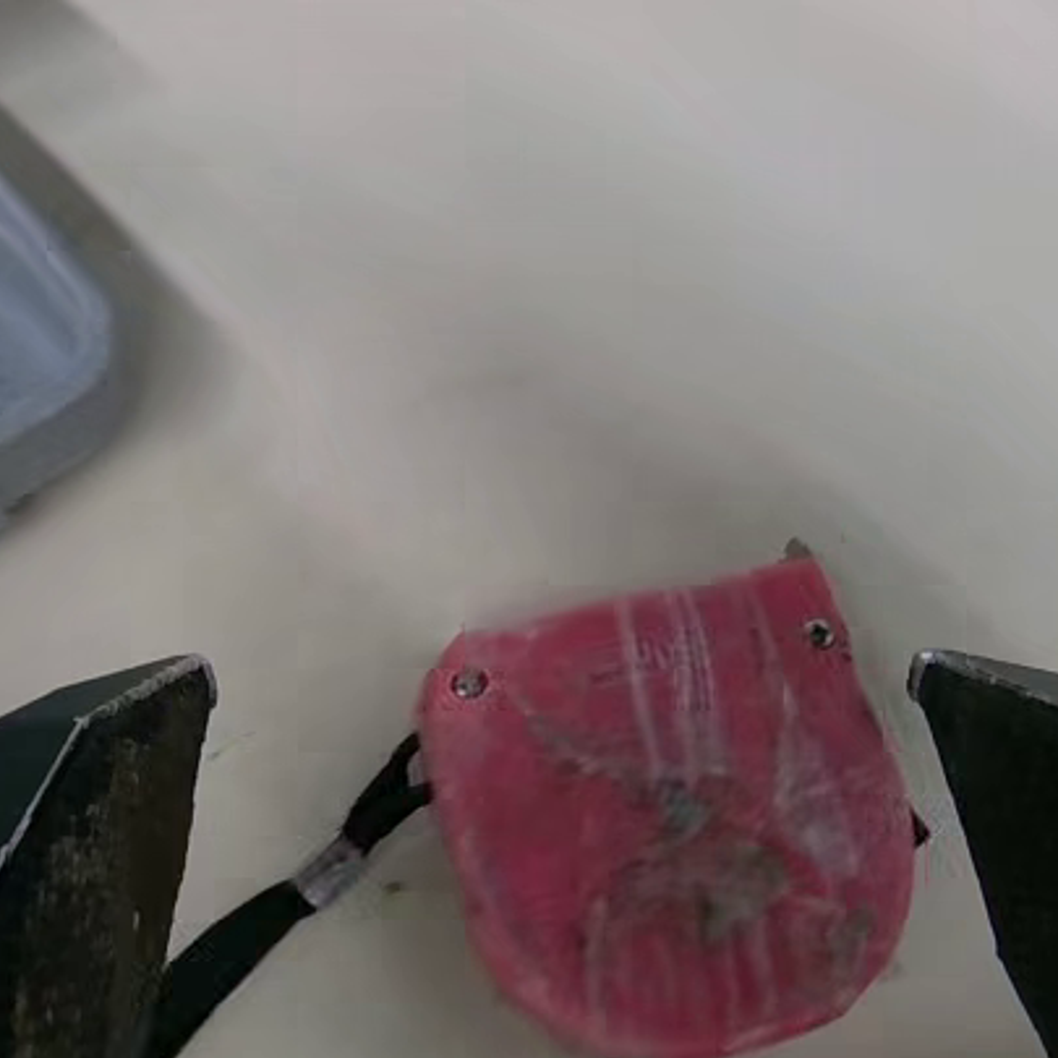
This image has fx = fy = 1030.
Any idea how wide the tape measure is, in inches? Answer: Approximately 2.1 inches.
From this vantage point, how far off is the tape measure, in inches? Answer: Approximately 4.7 inches.
